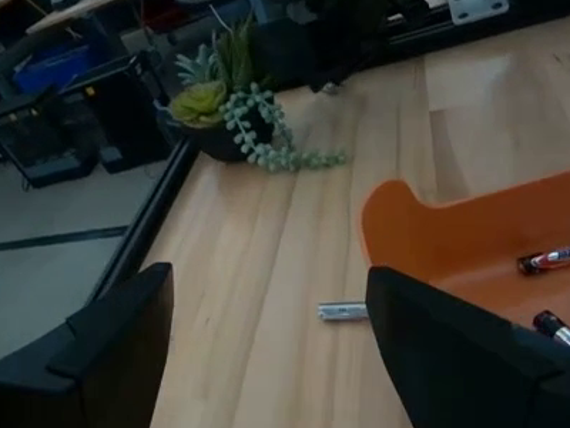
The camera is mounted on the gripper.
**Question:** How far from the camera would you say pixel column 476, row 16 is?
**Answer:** 48cm

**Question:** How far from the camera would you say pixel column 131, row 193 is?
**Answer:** 230cm

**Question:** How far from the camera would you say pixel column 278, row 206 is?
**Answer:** 40cm

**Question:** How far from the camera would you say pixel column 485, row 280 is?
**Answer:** 28cm

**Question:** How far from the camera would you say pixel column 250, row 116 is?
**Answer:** 44cm

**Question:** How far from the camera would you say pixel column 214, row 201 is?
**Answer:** 44cm

